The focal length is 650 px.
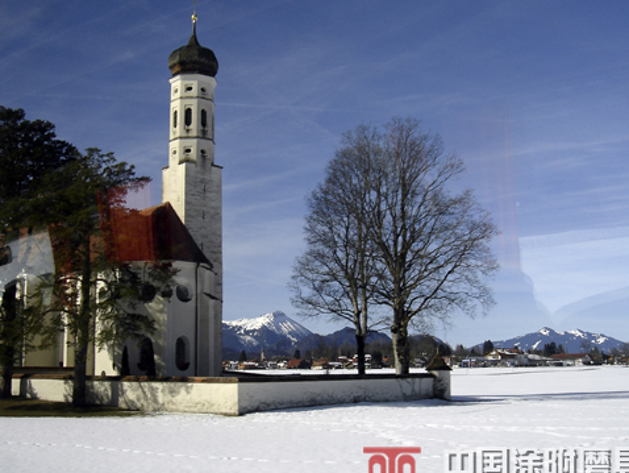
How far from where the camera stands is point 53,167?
1434 inches

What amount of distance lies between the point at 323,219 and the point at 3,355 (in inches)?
600

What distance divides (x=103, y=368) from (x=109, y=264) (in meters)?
9.84

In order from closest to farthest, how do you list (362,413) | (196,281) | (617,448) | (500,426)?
1. (617,448)
2. (500,426)
3. (362,413)
4. (196,281)

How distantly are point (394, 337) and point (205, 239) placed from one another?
17.2 m

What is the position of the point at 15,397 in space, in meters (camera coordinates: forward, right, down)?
(31.64, -14.57, 7.81)

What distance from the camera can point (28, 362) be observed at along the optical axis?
37353mm

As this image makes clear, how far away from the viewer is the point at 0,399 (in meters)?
30.9

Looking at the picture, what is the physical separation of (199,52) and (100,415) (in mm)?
27938

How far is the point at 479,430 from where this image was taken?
18002mm

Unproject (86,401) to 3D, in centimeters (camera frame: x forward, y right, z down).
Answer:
(2797, -980, 706)

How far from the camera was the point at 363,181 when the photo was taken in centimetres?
3085

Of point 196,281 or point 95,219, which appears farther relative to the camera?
point 196,281

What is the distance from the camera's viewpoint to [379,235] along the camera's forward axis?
98.9ft

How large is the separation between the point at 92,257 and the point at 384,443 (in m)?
17.3

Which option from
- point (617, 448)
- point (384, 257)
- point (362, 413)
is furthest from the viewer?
point (384, 257)

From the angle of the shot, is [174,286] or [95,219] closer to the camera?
[95,219]

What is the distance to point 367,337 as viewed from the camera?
32251mm

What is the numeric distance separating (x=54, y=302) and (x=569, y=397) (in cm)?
2504

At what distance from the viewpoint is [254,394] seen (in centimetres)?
2398

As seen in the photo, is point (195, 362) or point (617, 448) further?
point (195, 362)

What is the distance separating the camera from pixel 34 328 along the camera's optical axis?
26.2m

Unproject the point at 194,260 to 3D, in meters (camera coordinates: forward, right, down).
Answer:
(35.45, -6.56, 1.29)
